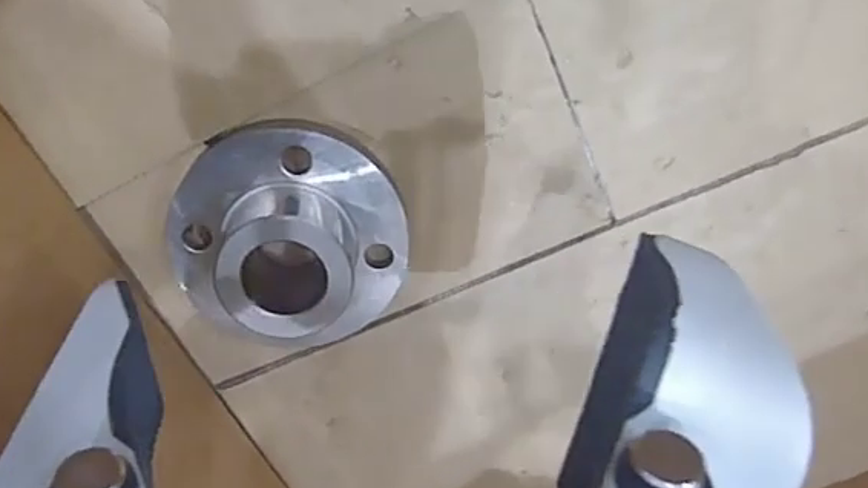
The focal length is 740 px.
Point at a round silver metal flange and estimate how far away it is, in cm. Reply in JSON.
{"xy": [286, 232], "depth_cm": 15.8}
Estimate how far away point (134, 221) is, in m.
0.174
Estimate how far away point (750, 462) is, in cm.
8.8
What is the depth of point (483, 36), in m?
0.153
